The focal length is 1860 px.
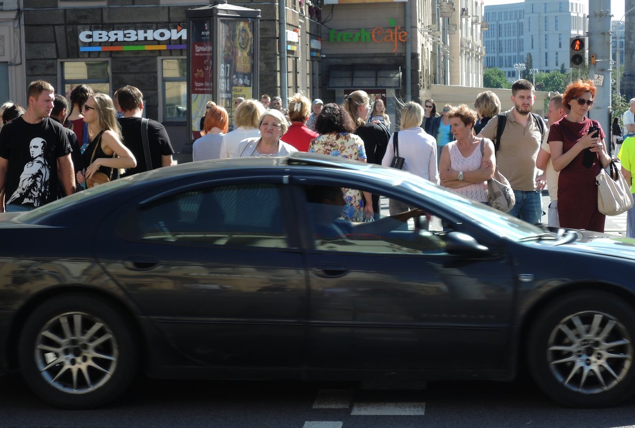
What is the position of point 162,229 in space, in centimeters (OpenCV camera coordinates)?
(-86, 9, 1031)

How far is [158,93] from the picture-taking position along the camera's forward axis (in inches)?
2292

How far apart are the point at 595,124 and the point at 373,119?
18.5 feet

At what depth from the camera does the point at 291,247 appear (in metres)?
10.1

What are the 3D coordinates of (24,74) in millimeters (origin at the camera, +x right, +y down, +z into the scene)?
(-9129, -4340, 58031)

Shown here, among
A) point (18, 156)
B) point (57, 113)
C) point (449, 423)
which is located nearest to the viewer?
point (449, 423)

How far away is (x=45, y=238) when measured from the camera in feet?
33.8

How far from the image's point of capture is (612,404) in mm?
10172

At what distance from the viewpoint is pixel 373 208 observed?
1039 cm

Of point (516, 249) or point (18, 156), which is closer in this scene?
point (516, 249)

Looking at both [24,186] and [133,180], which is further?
[24,186]

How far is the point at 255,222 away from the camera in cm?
1027

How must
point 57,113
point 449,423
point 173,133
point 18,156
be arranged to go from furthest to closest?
point 173,133 → point 57,113 → point 18,156 → point 449,423

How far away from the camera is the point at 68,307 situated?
396 inches

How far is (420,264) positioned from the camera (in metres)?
10.00

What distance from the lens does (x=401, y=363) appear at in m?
10.1

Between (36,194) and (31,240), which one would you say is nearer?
(31,240)

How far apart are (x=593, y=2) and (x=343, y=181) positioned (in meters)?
26.5

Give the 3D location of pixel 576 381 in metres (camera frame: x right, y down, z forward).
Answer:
(1.41, 0.92, 10.17)

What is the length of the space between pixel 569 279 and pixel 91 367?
2.64m

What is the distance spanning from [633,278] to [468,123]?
544 cm

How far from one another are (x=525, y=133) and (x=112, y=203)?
7.17 m

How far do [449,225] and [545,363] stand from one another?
0.92 metres
